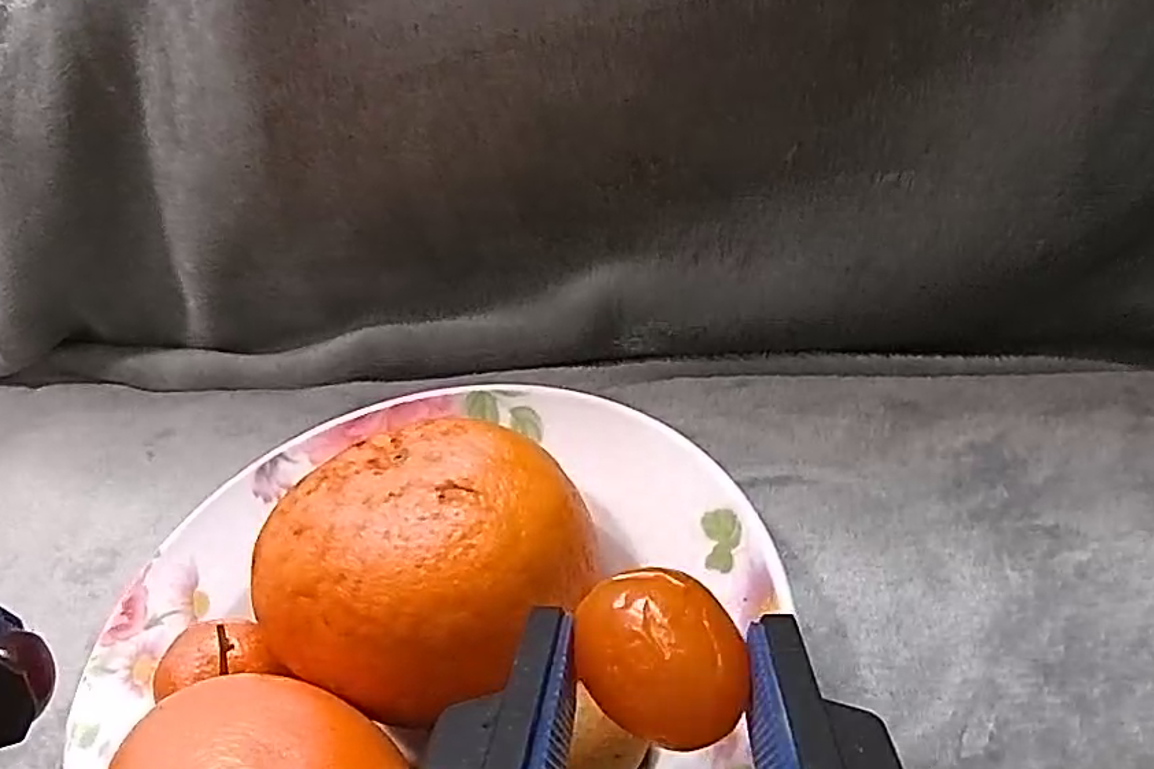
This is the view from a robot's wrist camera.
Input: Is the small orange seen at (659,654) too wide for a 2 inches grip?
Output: no
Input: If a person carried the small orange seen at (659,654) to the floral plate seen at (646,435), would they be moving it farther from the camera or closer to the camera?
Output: farther
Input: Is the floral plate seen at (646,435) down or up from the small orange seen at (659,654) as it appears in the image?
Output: up
